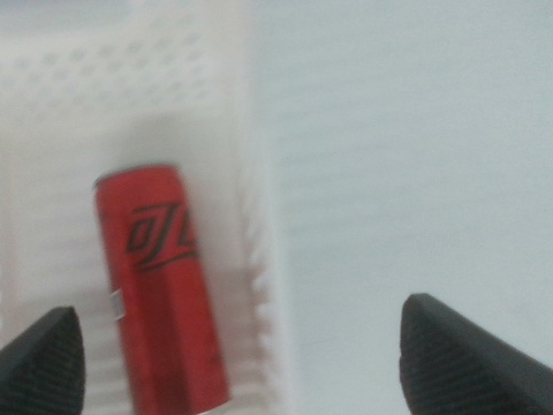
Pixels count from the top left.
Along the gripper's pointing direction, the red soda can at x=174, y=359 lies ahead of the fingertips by 11.0 cm.
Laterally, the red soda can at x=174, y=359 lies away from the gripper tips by 3.0 cm left.
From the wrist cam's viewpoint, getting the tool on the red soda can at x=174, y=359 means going down.
